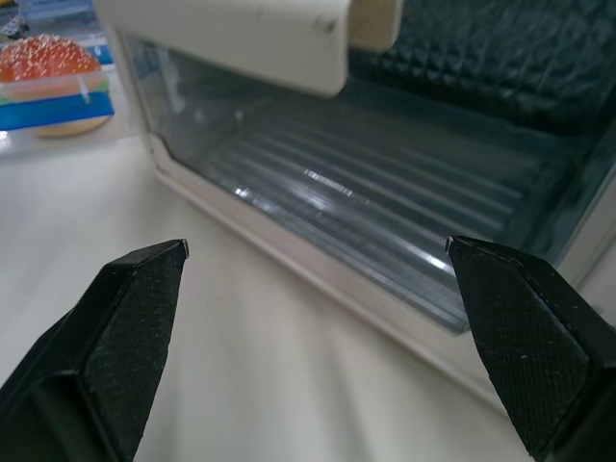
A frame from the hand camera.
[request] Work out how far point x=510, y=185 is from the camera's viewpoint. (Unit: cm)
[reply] Approx. 22.8 centimeters.
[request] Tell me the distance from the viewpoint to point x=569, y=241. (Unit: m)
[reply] Approx. 0.109 meters.
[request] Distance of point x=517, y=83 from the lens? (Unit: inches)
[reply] Approx. 10.5 inches.
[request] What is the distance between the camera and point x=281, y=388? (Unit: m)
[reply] Approx. 0.178 meters.
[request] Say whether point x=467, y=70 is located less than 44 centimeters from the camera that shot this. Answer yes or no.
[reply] Yes.
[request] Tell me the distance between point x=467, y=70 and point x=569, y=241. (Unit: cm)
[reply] Approx. 22.1 centimeters.
